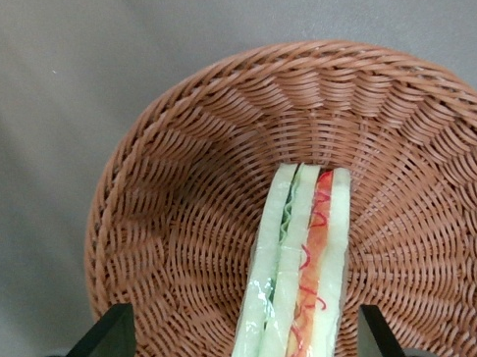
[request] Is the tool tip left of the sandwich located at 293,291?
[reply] yes
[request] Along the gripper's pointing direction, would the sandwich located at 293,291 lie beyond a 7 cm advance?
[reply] no
